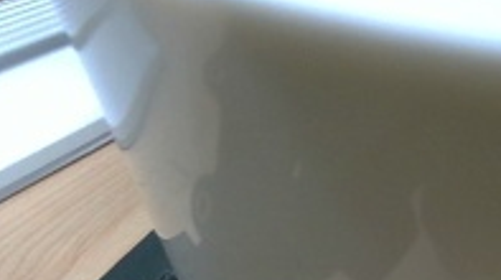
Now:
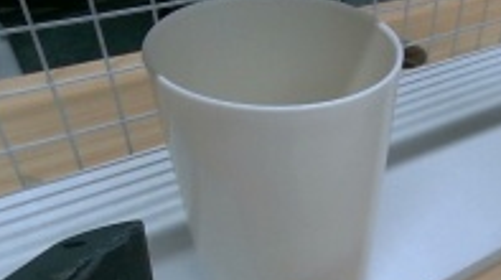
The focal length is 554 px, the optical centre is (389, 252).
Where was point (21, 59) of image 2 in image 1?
out of view
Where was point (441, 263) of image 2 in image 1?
out of view
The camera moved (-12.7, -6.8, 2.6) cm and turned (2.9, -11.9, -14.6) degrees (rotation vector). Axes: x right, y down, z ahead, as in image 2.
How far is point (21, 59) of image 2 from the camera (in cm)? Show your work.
Match in image 1: out of view, so can't triangulate
Estimated depth ~ 157.9 cm
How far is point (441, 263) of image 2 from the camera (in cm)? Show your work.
Match in image 1: out of view, so can't triangulate
Estimated depth ~ 24.7 cm
